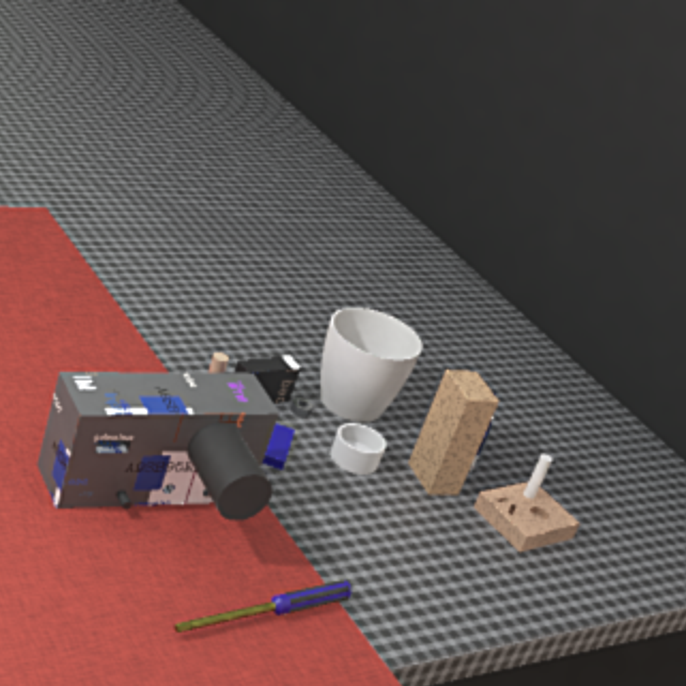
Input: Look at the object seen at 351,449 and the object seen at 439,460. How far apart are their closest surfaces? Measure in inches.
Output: 1.1 in
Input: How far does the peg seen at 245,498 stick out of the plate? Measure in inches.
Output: 2.4 in
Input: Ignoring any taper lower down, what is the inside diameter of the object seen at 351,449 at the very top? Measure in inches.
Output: 1.4 in
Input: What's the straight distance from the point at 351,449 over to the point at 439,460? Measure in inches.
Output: 2.8 in
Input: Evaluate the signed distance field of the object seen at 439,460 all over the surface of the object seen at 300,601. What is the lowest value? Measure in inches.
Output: 6.6 in
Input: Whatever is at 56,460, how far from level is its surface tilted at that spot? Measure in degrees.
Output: 89°
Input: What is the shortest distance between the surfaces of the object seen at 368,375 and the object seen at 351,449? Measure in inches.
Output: 1.2 in
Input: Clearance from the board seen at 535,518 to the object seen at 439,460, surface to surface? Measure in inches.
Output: 0.7 in
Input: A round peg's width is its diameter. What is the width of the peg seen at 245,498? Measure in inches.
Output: 1.6 in
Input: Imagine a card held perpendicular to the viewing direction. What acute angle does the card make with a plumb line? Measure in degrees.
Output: 28°
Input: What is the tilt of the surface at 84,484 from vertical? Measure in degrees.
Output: 0°
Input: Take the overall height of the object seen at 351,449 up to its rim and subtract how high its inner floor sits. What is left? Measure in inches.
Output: 0.6 in
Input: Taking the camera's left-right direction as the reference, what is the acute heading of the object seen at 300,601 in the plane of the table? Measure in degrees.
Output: 36°
